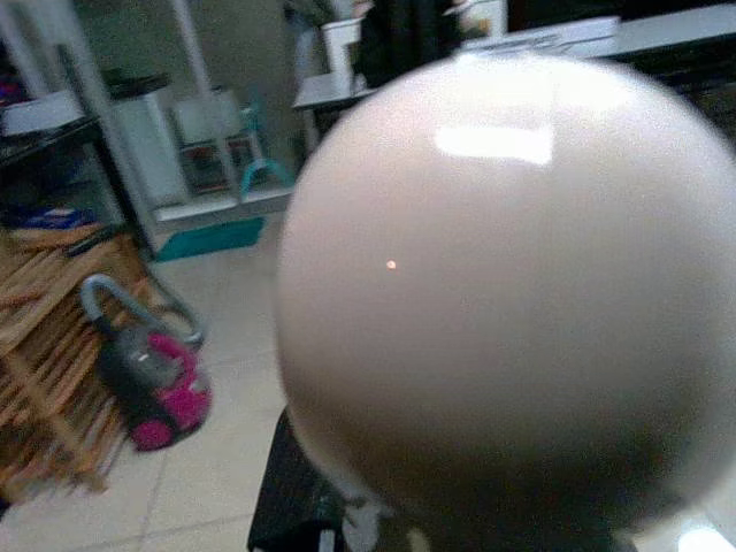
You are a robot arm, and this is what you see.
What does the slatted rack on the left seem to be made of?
It seems to be made of wood.
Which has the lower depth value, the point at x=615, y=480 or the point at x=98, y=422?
The point at x=615, y=480, it seems.
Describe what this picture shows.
A large, shiny, pale round object fills much of the view in a tiled room, with a pink and black vacuum cleaner beside a slatted rack on the left and tables in the background.
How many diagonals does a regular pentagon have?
A regular pentagon has five diagonals.
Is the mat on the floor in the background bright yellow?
No, the mat is teal green.
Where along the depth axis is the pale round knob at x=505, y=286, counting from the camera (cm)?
Approximately 6.0 centimetres.
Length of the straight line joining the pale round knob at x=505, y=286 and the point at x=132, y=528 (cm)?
About 112.8 centimetres, straight-line.
